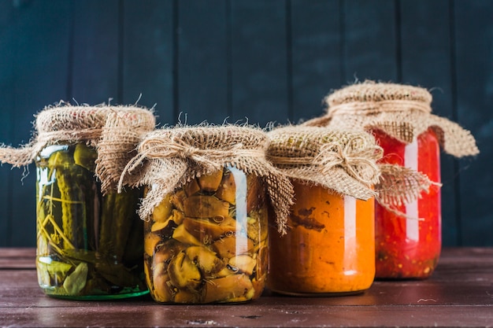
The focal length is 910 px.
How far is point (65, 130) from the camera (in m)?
0.737
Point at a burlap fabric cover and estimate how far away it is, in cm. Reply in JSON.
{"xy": [393, 114], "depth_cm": 84.1}
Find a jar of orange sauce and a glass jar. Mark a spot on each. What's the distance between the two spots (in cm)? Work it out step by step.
Jar of orange sauce: at (325, 211), depth ≈ 73.9 cm
Glass jar: at (84, 229), depth ≈ 73.5 cm
Difference in the image plane ≈ 19.6 cm
Depth difference = 73.9 − 73.5 = 0.4 cm
Distance = √(difference in the image plane² + depth difference²) = √(19.6² + 0.4²) = 19.6 cm
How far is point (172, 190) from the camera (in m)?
0.686
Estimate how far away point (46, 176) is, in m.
0.746
